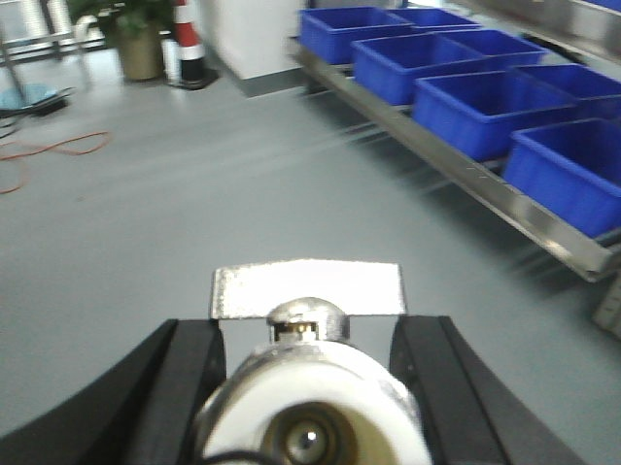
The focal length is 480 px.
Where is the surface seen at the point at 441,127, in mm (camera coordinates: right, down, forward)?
(459, -368, 1689)

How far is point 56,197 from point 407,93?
4.839 feet

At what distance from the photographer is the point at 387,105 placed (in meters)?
1.954

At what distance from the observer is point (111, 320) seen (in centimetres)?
148.1

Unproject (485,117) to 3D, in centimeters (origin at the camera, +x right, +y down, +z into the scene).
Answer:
(54.9, -36.1, 152.1)

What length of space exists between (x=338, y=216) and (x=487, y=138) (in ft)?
2.032

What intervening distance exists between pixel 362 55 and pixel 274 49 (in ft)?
2.870

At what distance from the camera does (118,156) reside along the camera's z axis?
87.23 inches

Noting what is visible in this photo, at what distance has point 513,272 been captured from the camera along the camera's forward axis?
1.660 meters

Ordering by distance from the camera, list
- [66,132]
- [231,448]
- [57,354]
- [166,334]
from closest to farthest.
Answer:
[231,448] < [166,334] < [57,354] < [66,132]

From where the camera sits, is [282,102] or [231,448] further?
[282,102]

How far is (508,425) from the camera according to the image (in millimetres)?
89

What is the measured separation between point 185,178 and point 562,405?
5.267 feet

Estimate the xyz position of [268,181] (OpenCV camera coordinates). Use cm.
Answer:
(-18.4, -22.8, 211.3)

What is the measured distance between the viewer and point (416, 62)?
2283 mm

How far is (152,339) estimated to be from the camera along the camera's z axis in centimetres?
11.8

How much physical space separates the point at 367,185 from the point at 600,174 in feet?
2.755

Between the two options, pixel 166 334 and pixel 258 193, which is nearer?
pixel 166 334

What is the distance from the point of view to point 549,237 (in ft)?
4.547

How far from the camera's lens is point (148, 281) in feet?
5.293

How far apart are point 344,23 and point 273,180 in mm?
1060

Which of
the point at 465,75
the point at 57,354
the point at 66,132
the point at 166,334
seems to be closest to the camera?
the point at 166,334
